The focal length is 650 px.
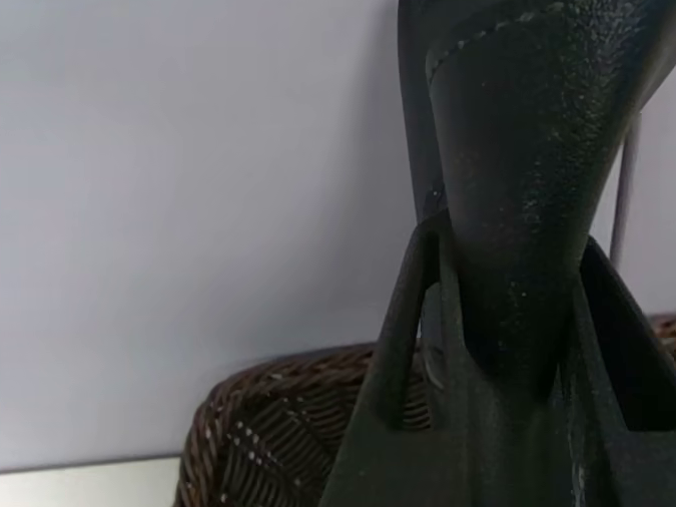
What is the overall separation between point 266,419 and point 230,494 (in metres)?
0.034

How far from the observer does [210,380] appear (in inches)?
12.78

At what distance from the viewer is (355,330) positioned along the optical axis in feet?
0.924

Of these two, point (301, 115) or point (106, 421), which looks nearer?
point (301, 115)

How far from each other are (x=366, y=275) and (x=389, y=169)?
0.059 m

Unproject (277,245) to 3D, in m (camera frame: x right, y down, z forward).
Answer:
(-0.020, -0.003, 0.238)

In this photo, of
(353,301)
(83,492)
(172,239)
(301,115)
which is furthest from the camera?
(83,492)

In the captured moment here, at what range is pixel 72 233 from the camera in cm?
23.8

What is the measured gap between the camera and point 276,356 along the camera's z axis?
30.3cm

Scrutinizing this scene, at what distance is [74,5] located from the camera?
167mm

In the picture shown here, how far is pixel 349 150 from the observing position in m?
0.199

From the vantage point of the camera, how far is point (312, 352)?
29.5cm

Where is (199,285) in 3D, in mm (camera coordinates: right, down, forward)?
(-51, 12, 260)

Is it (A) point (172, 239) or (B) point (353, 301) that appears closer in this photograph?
(A) point (172, 239)

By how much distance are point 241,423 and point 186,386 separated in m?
0.050

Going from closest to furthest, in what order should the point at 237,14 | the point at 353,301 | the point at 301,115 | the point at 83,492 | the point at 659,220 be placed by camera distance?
the point at 237,14 < the point at 301,115 < the point at 659,220 < the point at 353,301 < the point at 83,492

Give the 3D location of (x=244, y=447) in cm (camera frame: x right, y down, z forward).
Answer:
(-3.9, 8.5, 29.3)

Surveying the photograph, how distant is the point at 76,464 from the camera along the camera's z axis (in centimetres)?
42.3

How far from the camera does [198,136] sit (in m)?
0.199

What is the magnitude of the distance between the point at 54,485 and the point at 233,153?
0.304 m

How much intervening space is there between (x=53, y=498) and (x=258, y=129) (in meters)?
0.316

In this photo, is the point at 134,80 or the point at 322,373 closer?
the point at 134,80
